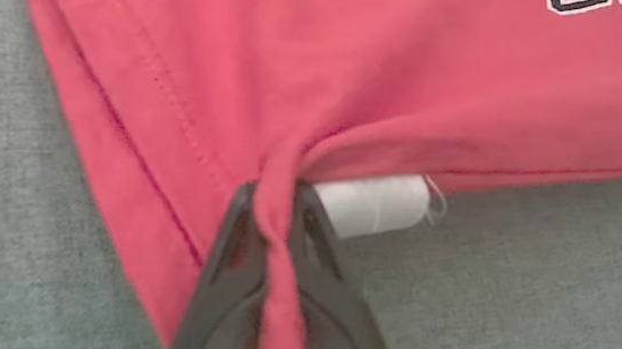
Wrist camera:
Of the two, pixel x=24, y=67 and the red cloth at x=276, y=253, which one is farther back?
[a] pixel x=24, y=67 [b] the red cloth at x=276, y=253
[a]
Of the two, pixel x=425, y=163 and pixel x=302, y=281, which one is farther back?
[a] pixel x=302, y=281 [b] pixel x=425, y=163
[b]
Of the two, pixel x=563, y=122 and pixel x=224, y=37, which one is farther back?
[a] pixel x=224, y=37 [b] pixel x=563, y=122
[b]
Of the two, pixel x=25, y=328 and pixel x=442, y=124, which one is farther back?
[a] pixel x=442, y=124 [b] pixel x=25, y=328
[a]
